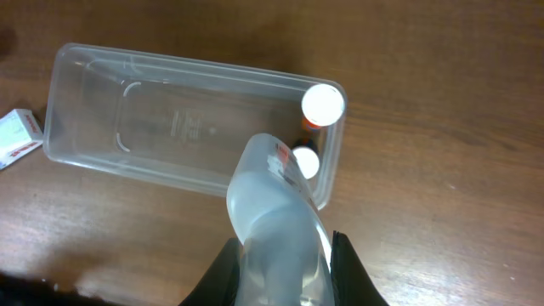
Measured across, the white cap near (324, 104) comes to 0.035 meters.
Given the white cap near (324, 104) and the large white bottle, the farther one from the lens is the white cap.
In this image, the depth of the container near (155, 117) is roughly 0.396 meters.
